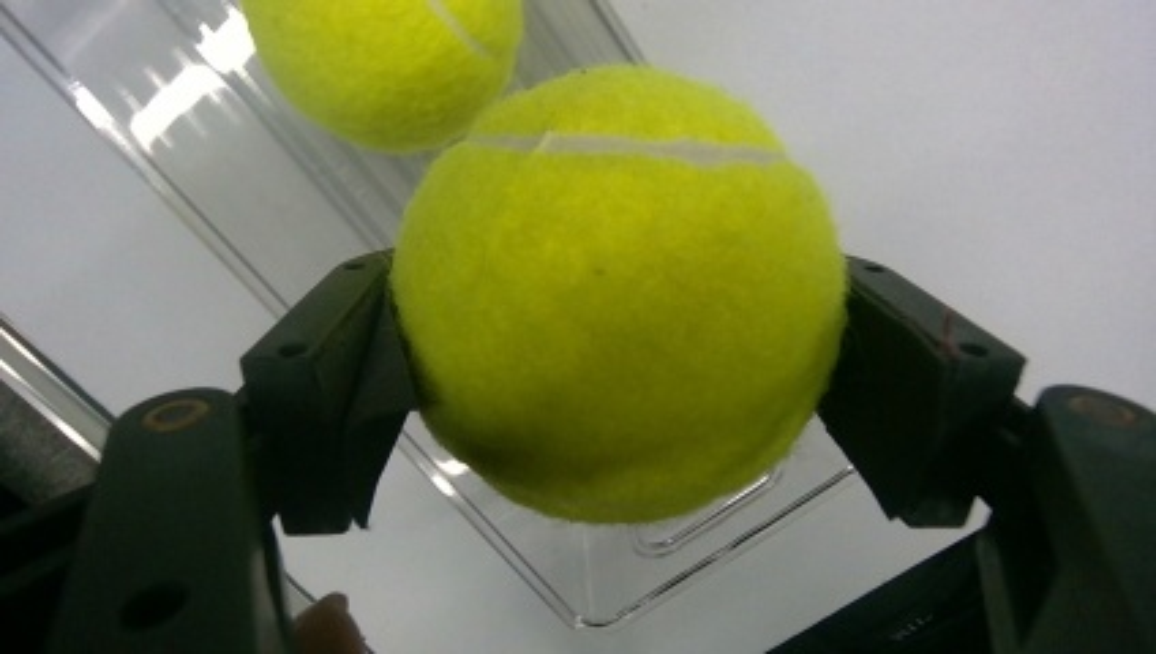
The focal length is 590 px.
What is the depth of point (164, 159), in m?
0.190
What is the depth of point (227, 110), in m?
0.186
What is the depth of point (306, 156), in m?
0.192
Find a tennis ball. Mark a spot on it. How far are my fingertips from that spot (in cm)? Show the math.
Where the fingertips would meet: pixel (604, 301), depth ≈ 10.8 cm
Tennis ball: pixel (620, 273), depth ≈ 7.1 cm
Ahead = object depth - fingertip depth = 7.1 - 10.8 = -3.7 cm
Right of the fingertips ≈ 0.0 cm
Down from the fingertips ≈ -0.2 cm
Straight-line distance = √(ahead² + right² + down²) = √((-3.7)² + 0.0² + (-0.2)²) = 3.7 cm
